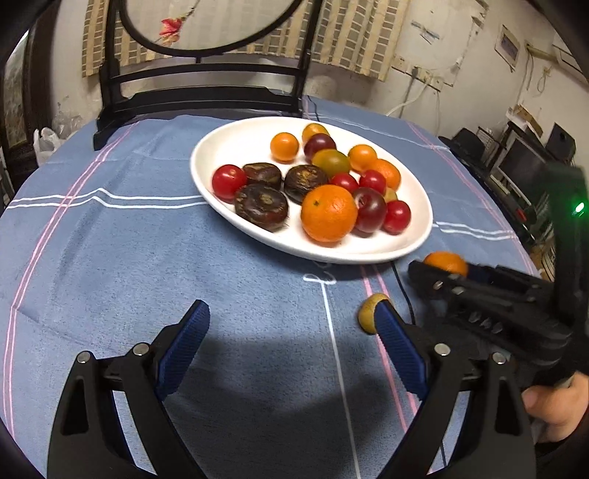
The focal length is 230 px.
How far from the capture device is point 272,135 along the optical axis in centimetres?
28.1

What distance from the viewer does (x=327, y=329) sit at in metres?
0.140

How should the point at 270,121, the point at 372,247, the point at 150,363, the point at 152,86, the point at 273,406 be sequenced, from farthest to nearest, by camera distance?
the point at 152,86 > the point at 270,121 > the point at 372,247 > the point at 273,406 > the point at 150,363

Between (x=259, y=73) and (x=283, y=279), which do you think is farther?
(x=259, y=73)

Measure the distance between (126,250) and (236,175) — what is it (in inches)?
4.30

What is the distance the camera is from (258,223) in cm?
15.8

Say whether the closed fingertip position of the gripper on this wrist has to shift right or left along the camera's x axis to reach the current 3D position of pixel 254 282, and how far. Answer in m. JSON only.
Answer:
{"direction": "left", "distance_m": 0.025}

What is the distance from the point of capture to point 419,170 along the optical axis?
343 mm

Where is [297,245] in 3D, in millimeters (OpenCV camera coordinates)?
(4, 2, 134)

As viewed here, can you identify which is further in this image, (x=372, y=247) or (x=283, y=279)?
(x=372, y=247)

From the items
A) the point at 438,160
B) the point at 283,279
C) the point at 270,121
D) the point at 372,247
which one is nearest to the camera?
the point at 283,279

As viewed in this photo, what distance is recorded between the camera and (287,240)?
135mm

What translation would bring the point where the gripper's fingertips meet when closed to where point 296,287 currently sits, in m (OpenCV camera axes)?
(0.004, -0.003, 0.026)

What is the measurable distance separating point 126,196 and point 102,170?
85mm

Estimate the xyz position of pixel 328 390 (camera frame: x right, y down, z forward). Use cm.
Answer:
(2.2, 8.9, 11.3)

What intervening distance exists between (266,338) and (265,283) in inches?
1.53

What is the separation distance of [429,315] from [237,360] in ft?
0.503

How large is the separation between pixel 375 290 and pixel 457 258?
7.7 cm

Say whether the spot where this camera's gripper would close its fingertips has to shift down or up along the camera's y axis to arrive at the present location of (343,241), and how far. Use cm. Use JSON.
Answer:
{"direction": "up", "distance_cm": 3.5}

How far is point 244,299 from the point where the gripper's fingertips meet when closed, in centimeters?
3.3

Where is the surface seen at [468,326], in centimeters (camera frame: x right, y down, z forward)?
(9.5, 4.5, 8.8)

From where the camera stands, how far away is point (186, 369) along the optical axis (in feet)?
0.253

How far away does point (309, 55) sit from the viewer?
0.862ft

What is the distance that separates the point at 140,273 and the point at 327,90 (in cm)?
108.4

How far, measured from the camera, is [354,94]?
0.896 metres

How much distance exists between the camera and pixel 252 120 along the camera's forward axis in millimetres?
268
